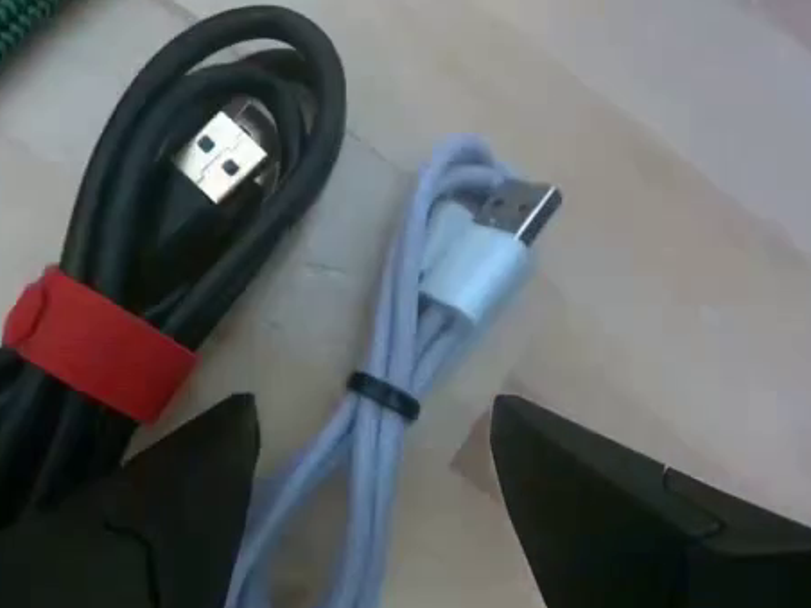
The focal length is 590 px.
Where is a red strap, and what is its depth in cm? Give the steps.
Pixel: (103, 339)
Edges: (19, 299), (174, 395)
Apparent size = √((174 - 19)² + (395 - 299)²) = 182 px
Real size ≈ 2.8 cm
Distance = focal length · real size / apparent size = 590 · 2.8 / 182 = 9.1 cm
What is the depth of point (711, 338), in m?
0.13
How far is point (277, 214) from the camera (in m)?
0.10
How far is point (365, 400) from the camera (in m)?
0.10
